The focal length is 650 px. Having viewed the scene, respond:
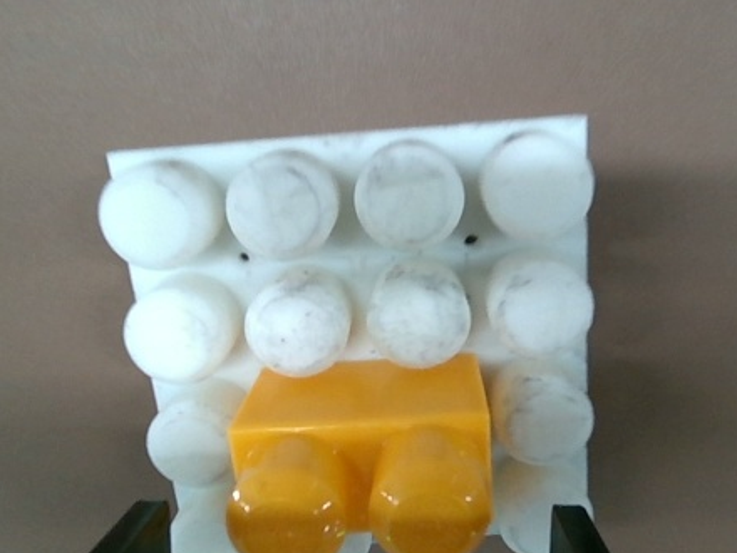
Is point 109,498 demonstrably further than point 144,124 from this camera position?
Yes

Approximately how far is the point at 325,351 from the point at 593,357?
0.271 feet

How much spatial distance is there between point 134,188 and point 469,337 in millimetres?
98

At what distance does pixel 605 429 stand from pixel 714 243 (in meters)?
0.07

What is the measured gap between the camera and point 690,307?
0.19 meters

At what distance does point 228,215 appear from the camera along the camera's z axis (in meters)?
0.17

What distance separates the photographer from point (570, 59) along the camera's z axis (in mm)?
170

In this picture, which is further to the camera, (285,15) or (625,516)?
(625,516)

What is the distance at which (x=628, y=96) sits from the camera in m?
0.17

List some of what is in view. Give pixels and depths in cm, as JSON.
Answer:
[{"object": "block", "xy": [360, 456], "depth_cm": 15.5}]

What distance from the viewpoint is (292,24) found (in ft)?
0.56

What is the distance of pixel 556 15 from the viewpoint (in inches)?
6.58

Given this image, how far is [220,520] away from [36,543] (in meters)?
0.08

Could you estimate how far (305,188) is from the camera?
161 mm

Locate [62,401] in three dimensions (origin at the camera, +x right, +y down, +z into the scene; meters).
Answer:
(-0.095, 0.039, 0.206)

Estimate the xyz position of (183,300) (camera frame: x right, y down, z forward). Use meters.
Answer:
(-0.048, 0.006, 0.173)

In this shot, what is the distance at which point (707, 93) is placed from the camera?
170 mm

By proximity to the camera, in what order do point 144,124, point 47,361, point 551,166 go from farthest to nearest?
point 47,361, point 144,124, point 551,166
